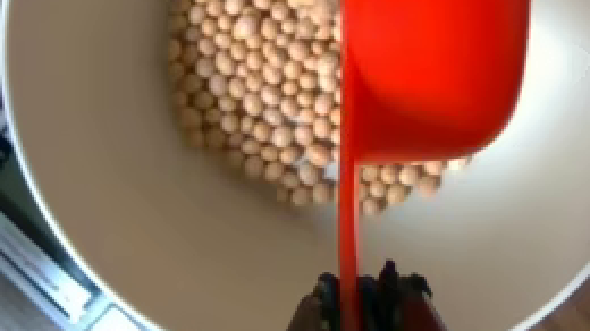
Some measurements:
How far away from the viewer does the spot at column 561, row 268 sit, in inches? Close to 7.4 in.
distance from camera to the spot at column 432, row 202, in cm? The camera is 24.3 cm from the spot at column 432, row 202.
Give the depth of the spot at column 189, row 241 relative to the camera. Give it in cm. It's about 22.5 cm away.
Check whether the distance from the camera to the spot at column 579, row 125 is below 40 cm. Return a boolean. true
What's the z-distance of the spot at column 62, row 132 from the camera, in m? The depth is 0.205 m.
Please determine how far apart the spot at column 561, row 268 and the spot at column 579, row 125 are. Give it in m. Best guess: 0.041 m.
